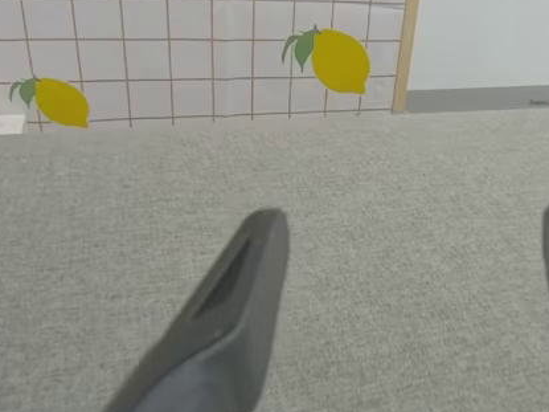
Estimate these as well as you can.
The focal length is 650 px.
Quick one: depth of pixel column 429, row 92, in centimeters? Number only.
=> 105.8
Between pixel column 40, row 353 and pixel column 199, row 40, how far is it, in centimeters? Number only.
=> 64.4
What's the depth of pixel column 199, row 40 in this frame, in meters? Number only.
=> 0.786
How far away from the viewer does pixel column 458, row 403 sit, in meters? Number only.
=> 0.169
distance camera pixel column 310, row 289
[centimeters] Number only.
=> 20.8
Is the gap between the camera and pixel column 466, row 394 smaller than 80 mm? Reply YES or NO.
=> NO
